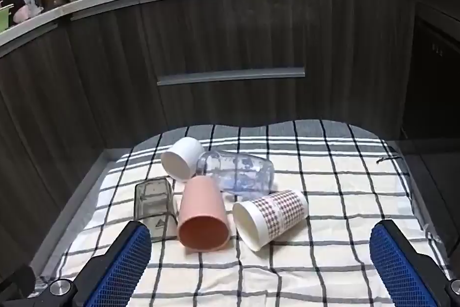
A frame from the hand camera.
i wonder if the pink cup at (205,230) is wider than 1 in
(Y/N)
Y

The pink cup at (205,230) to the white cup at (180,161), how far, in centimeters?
14.8 cm

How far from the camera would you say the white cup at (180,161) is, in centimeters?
52.3 cm

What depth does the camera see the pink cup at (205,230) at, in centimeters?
42.6 cm

